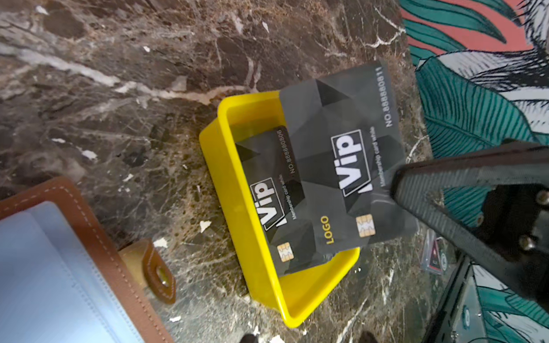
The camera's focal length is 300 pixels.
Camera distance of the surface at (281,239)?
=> 19.7 centimetres
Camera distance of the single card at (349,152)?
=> 14.8 centimetres
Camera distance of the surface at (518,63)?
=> 46.6 centimetres
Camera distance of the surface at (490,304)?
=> 59.1 centimetres
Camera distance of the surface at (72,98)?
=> 15.5 centimetres
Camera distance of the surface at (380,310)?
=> 31.8 centimetres
